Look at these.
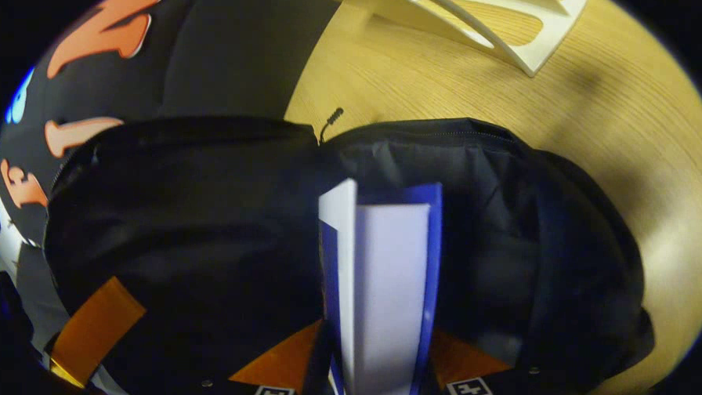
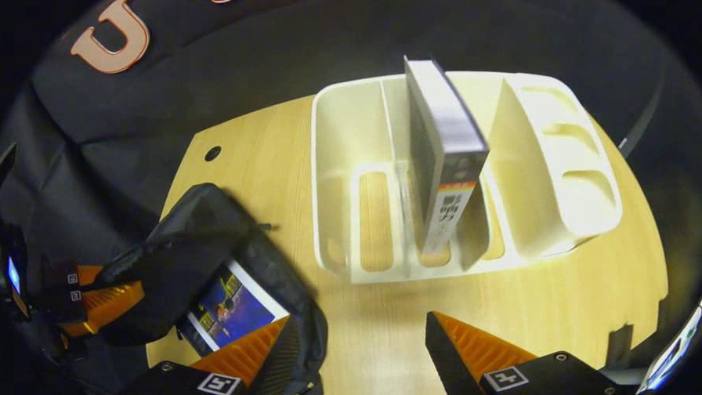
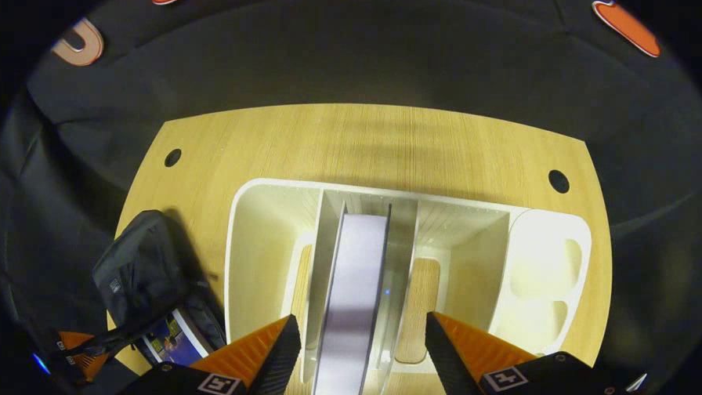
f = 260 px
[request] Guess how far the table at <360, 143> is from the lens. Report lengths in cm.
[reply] 42.9 cm
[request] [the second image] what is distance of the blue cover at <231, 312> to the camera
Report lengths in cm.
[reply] 30.1 cm
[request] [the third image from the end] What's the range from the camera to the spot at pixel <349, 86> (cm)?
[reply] 35.3 cm
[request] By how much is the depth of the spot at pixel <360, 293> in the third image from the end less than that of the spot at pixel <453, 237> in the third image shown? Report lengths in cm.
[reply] 20.1 cm
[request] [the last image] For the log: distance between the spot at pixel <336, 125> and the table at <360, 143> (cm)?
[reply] 6.9 cm
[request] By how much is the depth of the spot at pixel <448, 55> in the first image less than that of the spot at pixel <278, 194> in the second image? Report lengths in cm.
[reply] 25.9 cm
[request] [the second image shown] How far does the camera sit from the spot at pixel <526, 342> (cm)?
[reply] 21.6 cm
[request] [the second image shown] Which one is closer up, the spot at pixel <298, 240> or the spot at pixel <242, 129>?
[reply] the spot at pixel <298, 240>
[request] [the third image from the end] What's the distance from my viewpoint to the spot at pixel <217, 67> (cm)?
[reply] 43.0 cm
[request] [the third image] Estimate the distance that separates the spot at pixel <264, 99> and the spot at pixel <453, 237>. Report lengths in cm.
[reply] 47.0 cm
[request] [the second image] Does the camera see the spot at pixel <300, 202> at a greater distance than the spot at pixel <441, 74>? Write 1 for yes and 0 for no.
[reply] 1
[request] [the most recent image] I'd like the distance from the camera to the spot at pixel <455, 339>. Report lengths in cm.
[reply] 9.7 cm
